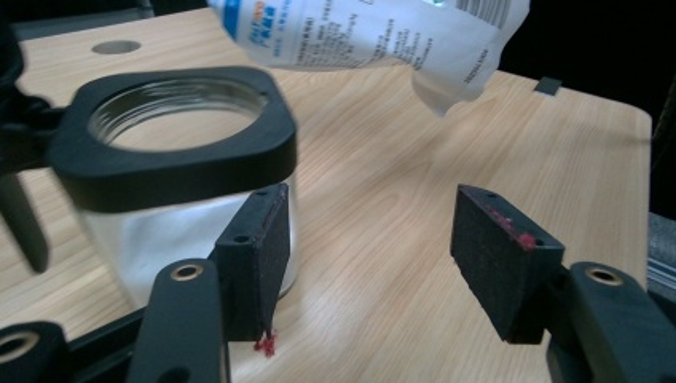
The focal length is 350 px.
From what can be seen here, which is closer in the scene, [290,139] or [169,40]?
[290,139]

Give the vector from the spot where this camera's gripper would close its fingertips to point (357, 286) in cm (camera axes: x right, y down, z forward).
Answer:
(0.0, 3.7, 5.1)

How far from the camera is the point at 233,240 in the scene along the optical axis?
70mm

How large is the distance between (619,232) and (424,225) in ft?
0.384

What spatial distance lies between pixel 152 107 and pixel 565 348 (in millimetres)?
151

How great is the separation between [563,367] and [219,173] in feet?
0.302

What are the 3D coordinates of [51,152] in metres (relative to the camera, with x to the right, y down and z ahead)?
(-0.080, -0.011, 0.096)

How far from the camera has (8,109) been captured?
10.1 centimetres

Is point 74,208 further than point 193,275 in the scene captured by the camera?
Yes

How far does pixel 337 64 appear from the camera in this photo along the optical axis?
0.605 ft

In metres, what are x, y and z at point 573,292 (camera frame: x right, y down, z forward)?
(0.043, 0.018, 0.063)

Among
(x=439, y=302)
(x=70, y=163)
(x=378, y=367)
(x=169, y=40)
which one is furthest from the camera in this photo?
(x=169, y=40)

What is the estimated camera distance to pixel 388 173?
23.5 cm

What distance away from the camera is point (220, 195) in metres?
0.105

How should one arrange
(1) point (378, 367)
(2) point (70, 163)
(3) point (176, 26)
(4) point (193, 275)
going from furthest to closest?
(3) point (176, 26) > (1) point (378, 367) > (2) point (70, 163) > (4) point (193, 275)

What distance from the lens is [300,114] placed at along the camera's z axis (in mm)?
295

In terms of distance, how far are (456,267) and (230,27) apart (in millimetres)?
165

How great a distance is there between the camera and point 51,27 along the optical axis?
1250 mm

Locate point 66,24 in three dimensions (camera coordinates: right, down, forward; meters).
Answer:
(-1.009, -0.620, 1.273)

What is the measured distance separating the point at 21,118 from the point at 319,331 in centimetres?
12.7

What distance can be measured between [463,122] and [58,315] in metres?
0.295

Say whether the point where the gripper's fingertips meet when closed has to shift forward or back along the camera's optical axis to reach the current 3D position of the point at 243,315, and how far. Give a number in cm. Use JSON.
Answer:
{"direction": "back", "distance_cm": 4.1}

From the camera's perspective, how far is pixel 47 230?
18.0 centimetres

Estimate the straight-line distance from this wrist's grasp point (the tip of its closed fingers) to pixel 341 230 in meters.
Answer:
0.080

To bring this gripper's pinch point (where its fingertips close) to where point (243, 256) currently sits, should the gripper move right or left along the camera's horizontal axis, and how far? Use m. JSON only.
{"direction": "left", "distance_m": 0.028}

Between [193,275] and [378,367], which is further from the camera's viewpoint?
[378,367]

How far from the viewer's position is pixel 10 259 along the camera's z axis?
0.166 metres
